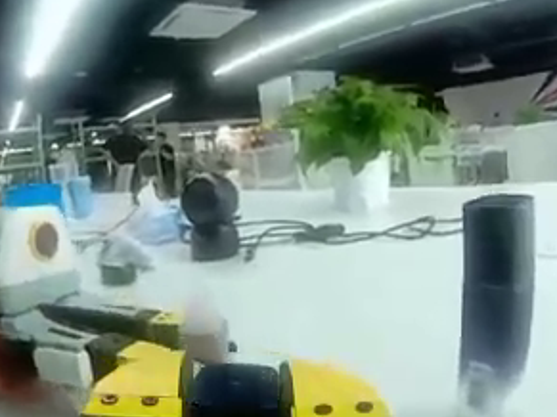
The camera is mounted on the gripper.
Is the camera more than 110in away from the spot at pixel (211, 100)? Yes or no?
Yes.
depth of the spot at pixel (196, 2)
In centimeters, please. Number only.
346
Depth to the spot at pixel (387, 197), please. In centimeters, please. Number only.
96
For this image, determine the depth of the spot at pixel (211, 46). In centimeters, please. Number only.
474
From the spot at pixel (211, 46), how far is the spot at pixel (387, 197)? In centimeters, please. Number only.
441
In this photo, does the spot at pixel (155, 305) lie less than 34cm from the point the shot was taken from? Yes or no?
No.
